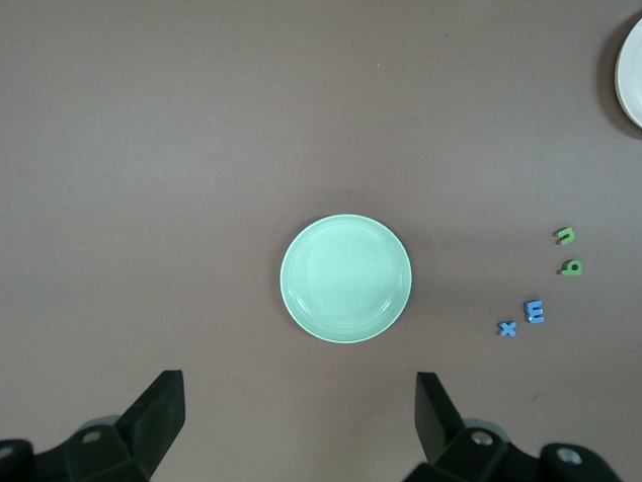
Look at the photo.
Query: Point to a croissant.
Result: No croissant in view, so I can't say.
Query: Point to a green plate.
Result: (345, 279)
